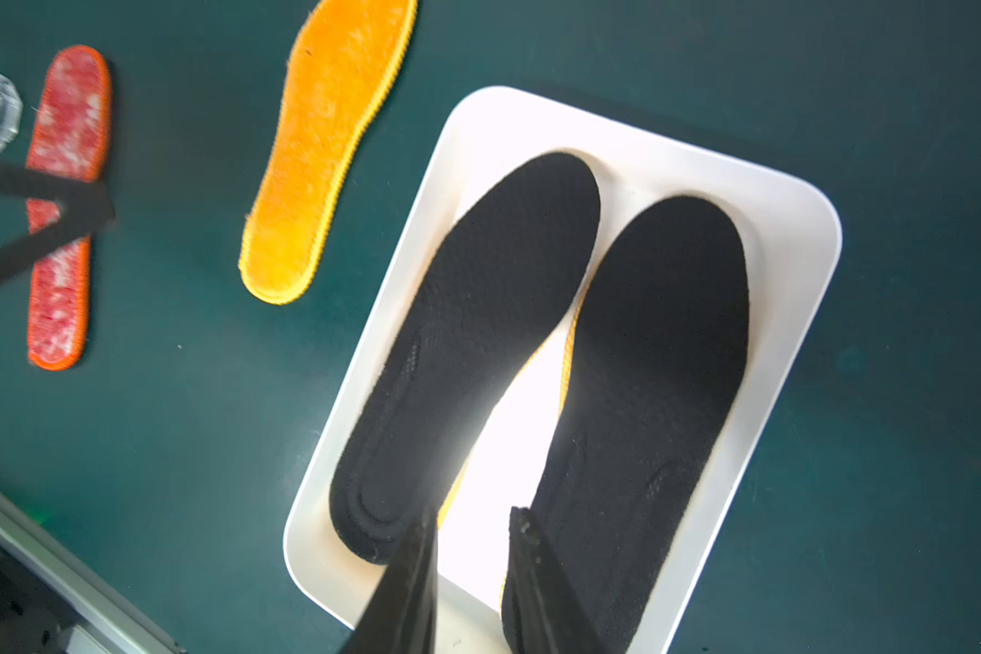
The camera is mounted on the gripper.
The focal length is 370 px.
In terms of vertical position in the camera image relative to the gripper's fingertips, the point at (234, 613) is further down.
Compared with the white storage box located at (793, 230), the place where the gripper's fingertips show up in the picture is lower.
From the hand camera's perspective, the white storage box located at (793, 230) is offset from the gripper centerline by 1.8 inches up.
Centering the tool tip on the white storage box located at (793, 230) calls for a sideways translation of 6.1 inches to the right.
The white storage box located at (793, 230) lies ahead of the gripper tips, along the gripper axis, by 4.6 inches.
